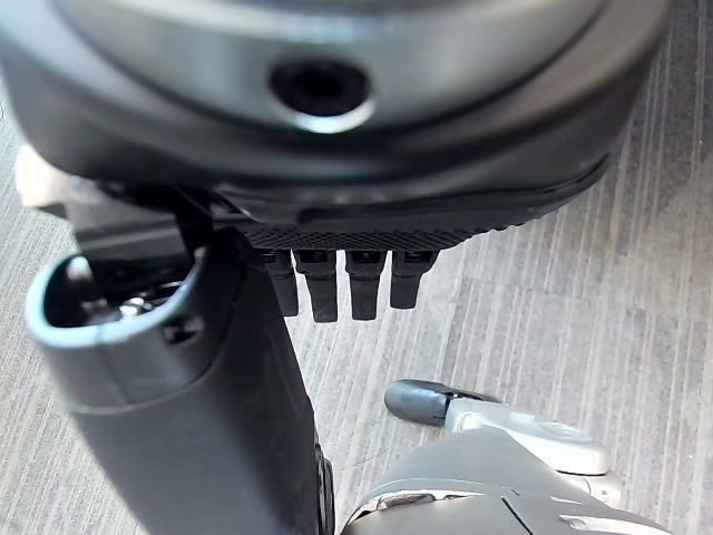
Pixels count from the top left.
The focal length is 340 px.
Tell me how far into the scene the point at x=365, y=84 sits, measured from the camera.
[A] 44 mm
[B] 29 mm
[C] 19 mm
A
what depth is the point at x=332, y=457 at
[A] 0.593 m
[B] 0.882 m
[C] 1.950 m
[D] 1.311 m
A
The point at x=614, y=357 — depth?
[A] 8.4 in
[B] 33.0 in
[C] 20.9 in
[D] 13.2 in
C
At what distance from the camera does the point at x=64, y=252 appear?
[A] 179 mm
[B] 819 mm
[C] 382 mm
B
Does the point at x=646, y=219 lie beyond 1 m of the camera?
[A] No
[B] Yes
A
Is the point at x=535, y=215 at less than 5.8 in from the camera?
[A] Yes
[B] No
A
